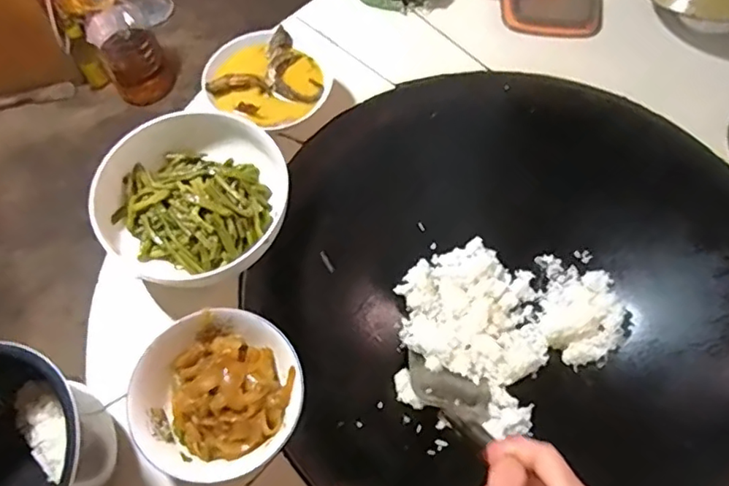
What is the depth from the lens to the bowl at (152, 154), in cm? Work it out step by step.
Edges: (88, 199), (288, 199)
True size parallel to the image plane ≈ 21.5 cm
Apparent size = 288 - 88 = 200 px
Focal length ≈ 580 px
Depth = focal length × true size / apparent size = 580 × 21.5 / 200 = 62.4 cm
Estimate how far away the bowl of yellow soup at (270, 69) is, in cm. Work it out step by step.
Edges: (225, 44), (302, 122)
True size parallel to the image plane ≈ 13.4 cm
Apparent size = √((302 - 225)² + (122 - 44)²) = 110 px
Depth = focal length × true size / apparent size = 580 × 13.4 / 110 = 70.7 cm
